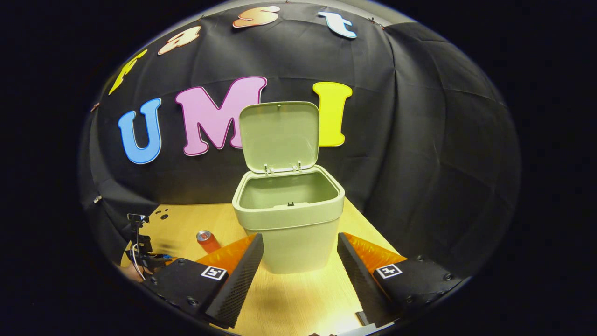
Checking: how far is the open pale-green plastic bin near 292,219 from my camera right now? 0.227 m
